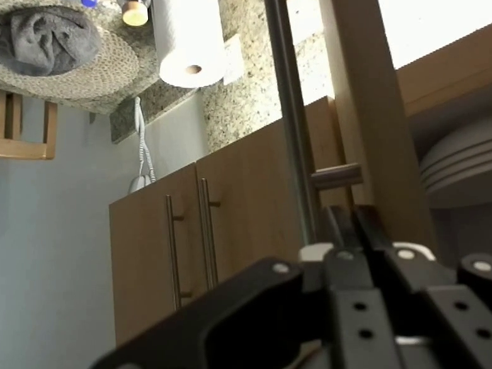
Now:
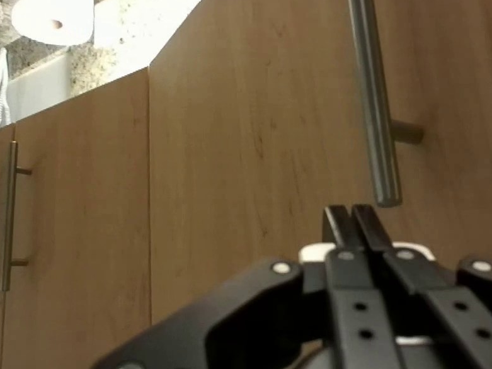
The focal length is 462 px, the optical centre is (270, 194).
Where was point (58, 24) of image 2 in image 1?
[198, 68]
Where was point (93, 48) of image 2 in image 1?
[223, 85]
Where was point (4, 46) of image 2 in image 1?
[138, 95]
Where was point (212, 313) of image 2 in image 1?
on the gripper
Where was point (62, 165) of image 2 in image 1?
[250, 194]
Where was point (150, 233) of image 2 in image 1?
hidden
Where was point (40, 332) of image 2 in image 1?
hidden
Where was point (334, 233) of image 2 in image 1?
on the gripper
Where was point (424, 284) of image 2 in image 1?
on the gripper
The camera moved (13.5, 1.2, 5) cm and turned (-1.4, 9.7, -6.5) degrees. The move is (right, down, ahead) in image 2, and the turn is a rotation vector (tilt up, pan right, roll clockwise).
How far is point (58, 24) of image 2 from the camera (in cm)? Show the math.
Same point in image 1: (198, 68)
Lens distortion: small
Without the rotation = (198, 68) rotated by (1.4, -9.7, 6.5) degrees = (131, 38)
Disparity in x = 131 − 58 = 73 px
Pixels from centre = 131 − 270 = -139 px
Depth = (focal length × move right − pixels from centre × move ahead) ÷ disparity = (462 × 13.5 − (-139) × 5) ÷ 73 = (6237 − (-695)) ÷ 73 = 6932 ÷ 73 = 95.0 cm
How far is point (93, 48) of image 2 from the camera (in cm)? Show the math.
Same point in image 1: (223, 85)
Lens distortion: small
Without the rotation = (223, 85) rotated by (1.4, -9.7, 6.5) degrees = (155, 60)
Disparity in x = 155 − 93 = 62 px
Pixels from centre = 155 − 270 = -115 px
Depth = (focal length × move right − pixels from centre × move ahead) ÷ disparity = (462 × 13.5 − (-115) × 5) ÷ 62 = (6237 − (-575)) ÷ 62 = 6812 ÷ 62 = 109.9 cm
